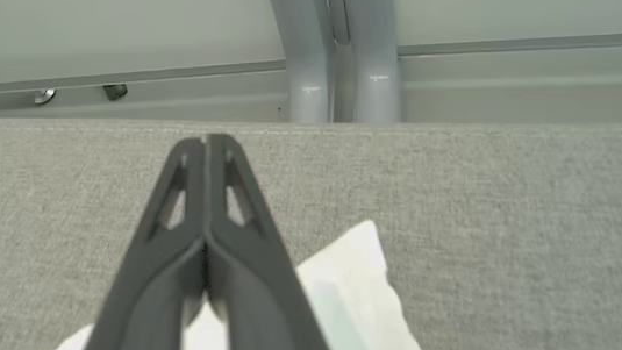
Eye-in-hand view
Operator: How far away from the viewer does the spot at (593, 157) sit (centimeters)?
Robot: 20.9 cm
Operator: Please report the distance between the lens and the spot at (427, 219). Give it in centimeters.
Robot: 19.5 cm
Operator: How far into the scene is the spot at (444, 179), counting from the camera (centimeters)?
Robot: 20.8 cm
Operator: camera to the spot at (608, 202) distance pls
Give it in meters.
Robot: 0.194 m
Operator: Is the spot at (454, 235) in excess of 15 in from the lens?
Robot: no
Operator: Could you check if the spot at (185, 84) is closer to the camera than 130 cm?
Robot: yes
